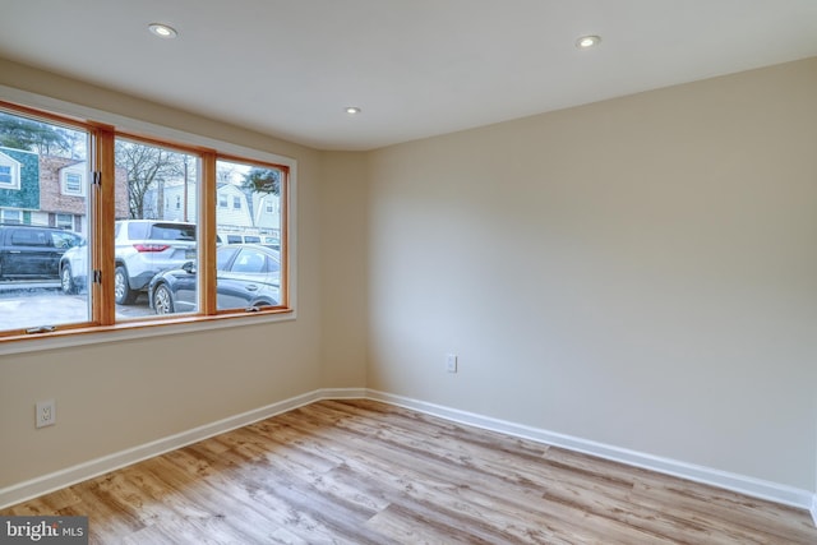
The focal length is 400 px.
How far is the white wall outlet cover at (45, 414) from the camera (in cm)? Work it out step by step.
Opposite edges: (45, 400), (45, 427)
Actual size ≈ 14.6 cm
Size in the image = 427 − 400 = 27 px
Depth = focal length × actual size ÷ size in the image = 400 × 14.6 ÷ 27 = 216.3 cm
